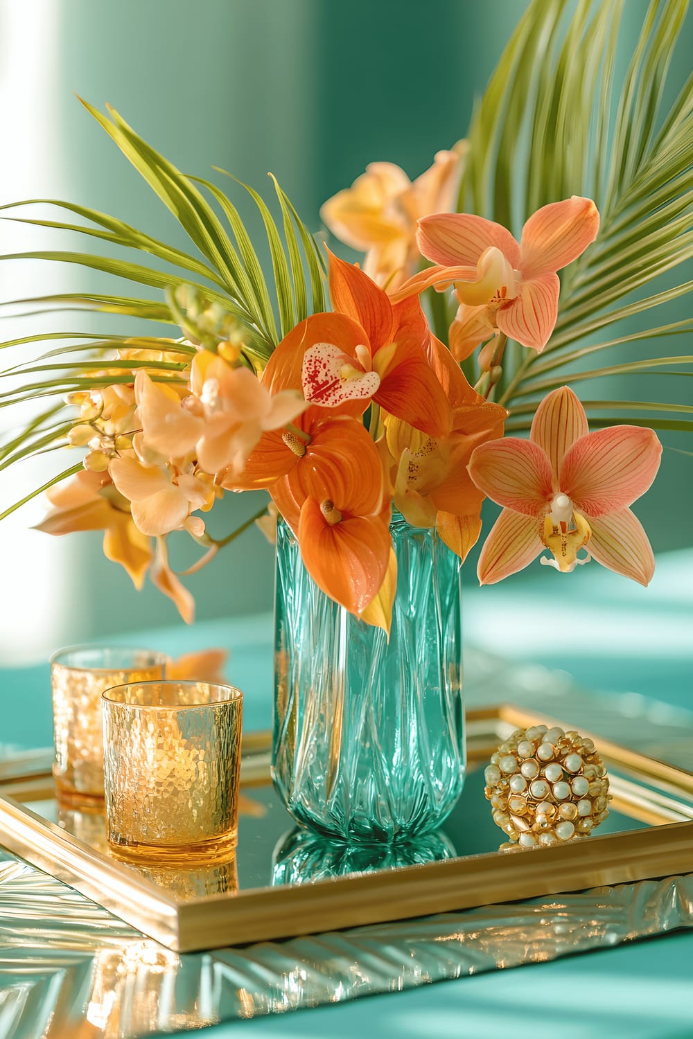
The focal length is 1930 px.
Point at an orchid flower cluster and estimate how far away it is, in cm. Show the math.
Location: (369, 409)
Edges: (53, 488), (647, 430)
Size in the image = √((647 − 53)² + (488 − 430)²) = 597 px
Real size ≈ 30.0 cm
Distance from the camera = focal length × real size ÷ size in the image = 1930 × 30.0 ÷ 597 = 97.0 cm
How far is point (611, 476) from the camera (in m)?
0.977
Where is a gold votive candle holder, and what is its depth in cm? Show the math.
Location: (172, 770)
Edges: (172, 681), (174, 862)
Size in the image = √((174 − 172)² + (862 − 681)²) = 181 px
Real size ≈ 9.3 cm
Distance from the camera = focal length × real size ÷ size in the image = 1930 × 9.3 ÷ 181 = 99.2 cm
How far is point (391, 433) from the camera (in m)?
0.979
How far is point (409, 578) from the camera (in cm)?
102.8
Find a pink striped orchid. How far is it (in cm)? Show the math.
Location: (503, 270)
Edges: (393, 299), (599, 226)
Size in the image = √((599 − 393)² + (299 − 226)²) = 219 px
Real size ≈ 11.0 cm
Distance from the camera = focal length × real size ÷ size in the image = 1930 × 11.0 ÷ 219 = 96.9 cm
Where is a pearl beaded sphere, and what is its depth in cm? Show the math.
Location: (547, 787)
Edges: (493, 808), (603, 765)
Size in the image = √((603 − 493)² + (808 − 765)²) = 118 px
Real size ≈ 6.4 cm
Distance from the camera = focal length × real size ÷ size in the image = 1930 × 6.4 ÷ 118 = 104.7 cm
